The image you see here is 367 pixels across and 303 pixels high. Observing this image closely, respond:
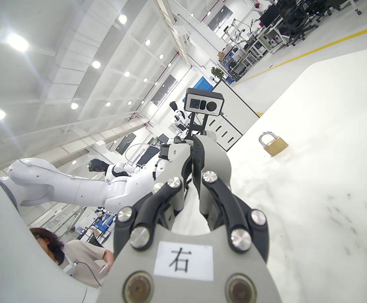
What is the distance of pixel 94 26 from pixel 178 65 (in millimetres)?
3475

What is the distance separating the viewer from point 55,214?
398.8cm

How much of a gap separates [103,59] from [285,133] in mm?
4207

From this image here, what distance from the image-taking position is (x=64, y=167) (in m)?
4.02

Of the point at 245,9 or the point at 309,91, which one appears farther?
the point at 245,9

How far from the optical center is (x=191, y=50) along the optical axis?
5.37 metres

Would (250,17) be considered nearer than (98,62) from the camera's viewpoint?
No

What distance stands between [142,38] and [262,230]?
4.92m

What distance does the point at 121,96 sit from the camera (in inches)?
194.26

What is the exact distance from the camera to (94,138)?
4796mm

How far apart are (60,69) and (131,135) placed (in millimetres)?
3232

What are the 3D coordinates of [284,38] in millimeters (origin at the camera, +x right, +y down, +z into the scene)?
(2535, -2689, 3408)

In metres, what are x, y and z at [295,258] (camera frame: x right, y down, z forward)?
(0.140, 0.148, 0.162)

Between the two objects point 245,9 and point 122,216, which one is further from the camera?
point 245,9

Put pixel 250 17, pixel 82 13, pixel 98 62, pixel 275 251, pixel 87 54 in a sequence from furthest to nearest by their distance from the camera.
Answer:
1. pixel 250 17
2. pixel 98 62
3. pixel 87 54
4. pixel 82 13
5. pixel 275 251

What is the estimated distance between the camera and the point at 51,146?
3.72 metres

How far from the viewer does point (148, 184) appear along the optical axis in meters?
0.37

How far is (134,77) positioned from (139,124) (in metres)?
1.86

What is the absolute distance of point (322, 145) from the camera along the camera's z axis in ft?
0.79

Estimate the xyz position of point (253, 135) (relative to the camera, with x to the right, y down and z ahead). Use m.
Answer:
(0.240, -0.029, 0.487)

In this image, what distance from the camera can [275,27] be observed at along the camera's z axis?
332.7cm

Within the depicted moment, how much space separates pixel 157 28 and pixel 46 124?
158.56 inches

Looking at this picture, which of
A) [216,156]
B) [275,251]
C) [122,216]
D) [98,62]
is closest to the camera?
[122,216]
